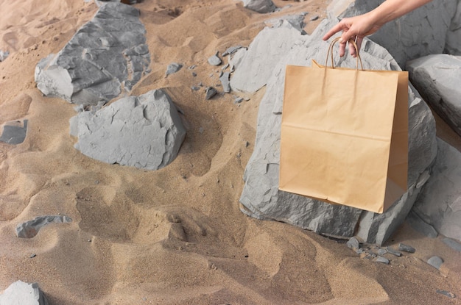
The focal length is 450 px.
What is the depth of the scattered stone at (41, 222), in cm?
244.7
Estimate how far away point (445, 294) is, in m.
2.193
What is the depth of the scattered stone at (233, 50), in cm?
379.9
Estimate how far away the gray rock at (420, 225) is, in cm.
268.6
